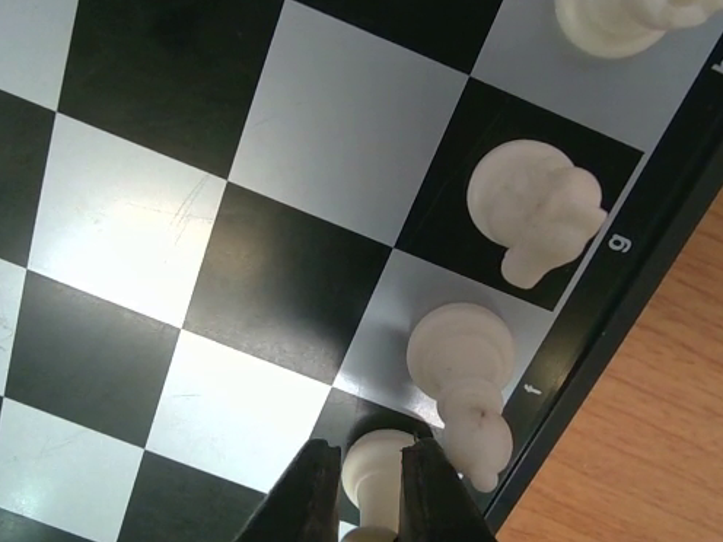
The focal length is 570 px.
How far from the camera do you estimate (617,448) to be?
132mm

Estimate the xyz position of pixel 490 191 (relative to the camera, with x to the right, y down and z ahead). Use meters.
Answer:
(0.020, -0.013, 0.090)

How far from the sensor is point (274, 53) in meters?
0.092

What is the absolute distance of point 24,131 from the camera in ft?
0.329

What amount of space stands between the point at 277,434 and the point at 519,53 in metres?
0.085

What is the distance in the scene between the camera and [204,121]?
9.7cm

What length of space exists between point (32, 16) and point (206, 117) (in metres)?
0.032

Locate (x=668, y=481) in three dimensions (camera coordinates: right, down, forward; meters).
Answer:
(0.073, 0.050, 0.134)

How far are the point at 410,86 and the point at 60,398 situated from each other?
0.311 feet

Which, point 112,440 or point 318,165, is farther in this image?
point 112,440

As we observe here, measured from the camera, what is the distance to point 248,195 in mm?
101

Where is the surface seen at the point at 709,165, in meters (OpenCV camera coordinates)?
(0.057, -0.017, 0.093)

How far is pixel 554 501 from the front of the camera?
0.139 metres

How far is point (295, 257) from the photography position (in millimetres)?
104

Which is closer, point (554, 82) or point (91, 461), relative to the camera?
point (554, 82)

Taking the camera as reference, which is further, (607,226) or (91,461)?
(91,461)

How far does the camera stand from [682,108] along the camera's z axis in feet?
0.295

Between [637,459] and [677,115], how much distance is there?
8.3 cm

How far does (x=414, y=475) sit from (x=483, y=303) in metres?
0.037

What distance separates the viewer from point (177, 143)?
99 mm

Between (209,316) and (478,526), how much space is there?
0.214 ft
